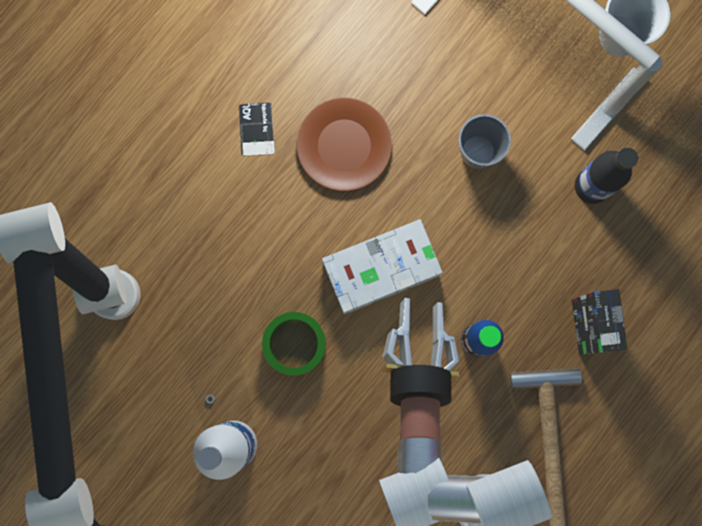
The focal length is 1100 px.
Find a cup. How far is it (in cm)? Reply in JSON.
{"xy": [637, 20], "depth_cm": 165.2}
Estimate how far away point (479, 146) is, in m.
1.805
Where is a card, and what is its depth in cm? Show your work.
Pixel: (256, 129)
Edges: (255, 104), (257, 154)
Apparent span = √((257 − 255)² + (154 − 104)²) = 50 px
True span ≈ 8.3 cm
Depth = focal length × true span / apparent span = 1100 × 8.3 / 50 = 182.6 cm
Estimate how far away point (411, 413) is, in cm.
143.6
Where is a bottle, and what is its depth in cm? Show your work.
Pixel: (482, 338)
Edges: (477, 323), (487, 354)
Apparent span = √((487 − 477)² + (354 − 323)²) = 33 px
True span ≈ 4.9 cm
Depth = focal length × true span / apparent span = 1100 × 4.9 / 33 = 163.3 cm
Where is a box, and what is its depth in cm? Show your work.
Pixel: (382, 266)
Edges: (332, 286), (431, 247)
Apparent span = √((431 − 332)² + (286 − 247)²) = 106 px
True span ≈ 16.7 cm
Depth = focal length × true span / apparent span = 1100 × 16.7 / 106 = 173.3 cm
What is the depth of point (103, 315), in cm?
174.6
